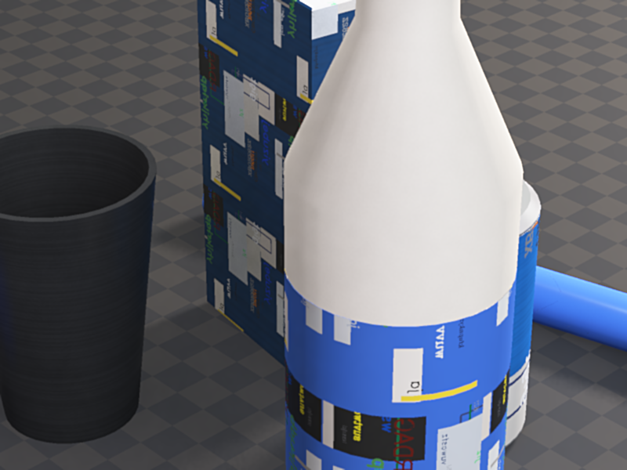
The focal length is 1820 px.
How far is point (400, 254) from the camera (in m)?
0.55
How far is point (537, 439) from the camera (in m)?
0.77
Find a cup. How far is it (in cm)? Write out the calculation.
Pixel: (73, 279)
Opposite edges: (78, 125), (78, 442)
Apparent size = 442 − 125 = 317 px
True size ≈ 13.3 cm
Distance from the camera = focal length × true size / apparent size = 1820 × 13.3 / 317 = 76.4 cm
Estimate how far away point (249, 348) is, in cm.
82.4
